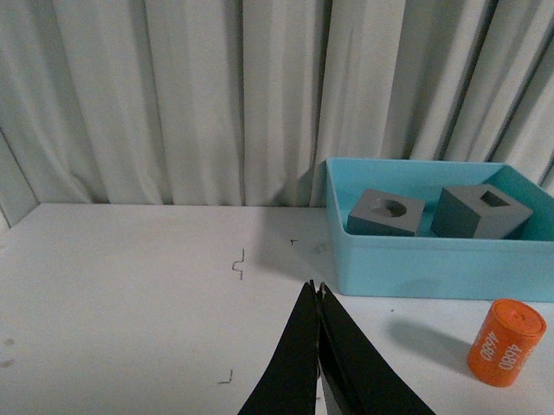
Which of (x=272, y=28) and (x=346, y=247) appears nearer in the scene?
(x=346, y=247)

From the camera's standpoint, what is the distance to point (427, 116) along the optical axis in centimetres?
57.1

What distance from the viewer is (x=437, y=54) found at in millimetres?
522

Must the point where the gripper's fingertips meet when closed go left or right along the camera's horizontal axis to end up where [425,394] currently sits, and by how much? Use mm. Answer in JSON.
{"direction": "right", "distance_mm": 143}

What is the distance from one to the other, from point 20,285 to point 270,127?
42.5 cm

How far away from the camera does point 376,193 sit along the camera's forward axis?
516 mm

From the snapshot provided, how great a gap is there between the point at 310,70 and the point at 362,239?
10.72 inches

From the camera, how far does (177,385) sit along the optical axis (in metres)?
0.353

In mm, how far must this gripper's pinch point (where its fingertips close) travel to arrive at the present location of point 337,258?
369

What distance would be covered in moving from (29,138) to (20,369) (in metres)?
0.371

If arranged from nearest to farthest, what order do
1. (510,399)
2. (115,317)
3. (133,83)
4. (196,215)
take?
(510,399)
(115,317)
(133,83)
(196,215)

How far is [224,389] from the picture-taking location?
0.350 metres

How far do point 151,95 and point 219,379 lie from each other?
0.421m

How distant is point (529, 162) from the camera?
61.5 centimetres

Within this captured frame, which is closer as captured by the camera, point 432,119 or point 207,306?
point 207,306

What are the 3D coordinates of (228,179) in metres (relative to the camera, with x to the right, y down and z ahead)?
(-0.085, -0.059, 0.618)

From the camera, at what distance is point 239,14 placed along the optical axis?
1.553ft

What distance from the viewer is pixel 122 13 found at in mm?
466

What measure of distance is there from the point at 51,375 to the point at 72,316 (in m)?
0.080

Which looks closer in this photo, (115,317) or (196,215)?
(115,317)

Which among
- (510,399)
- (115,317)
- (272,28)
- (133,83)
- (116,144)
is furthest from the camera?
(116,144)

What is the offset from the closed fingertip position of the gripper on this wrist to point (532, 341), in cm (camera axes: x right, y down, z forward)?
(22.9, 9.8, 21.6)

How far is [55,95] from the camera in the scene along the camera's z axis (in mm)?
534

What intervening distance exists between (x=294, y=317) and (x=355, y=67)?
1.643 ft

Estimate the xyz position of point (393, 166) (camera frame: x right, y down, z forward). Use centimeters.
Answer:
(20.3, -8.0, 60.1)

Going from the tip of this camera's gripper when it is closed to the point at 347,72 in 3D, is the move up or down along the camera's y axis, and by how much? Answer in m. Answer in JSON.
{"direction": "up", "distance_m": 0.229}

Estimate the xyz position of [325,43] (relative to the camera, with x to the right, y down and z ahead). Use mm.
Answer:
(72, -246, 500)
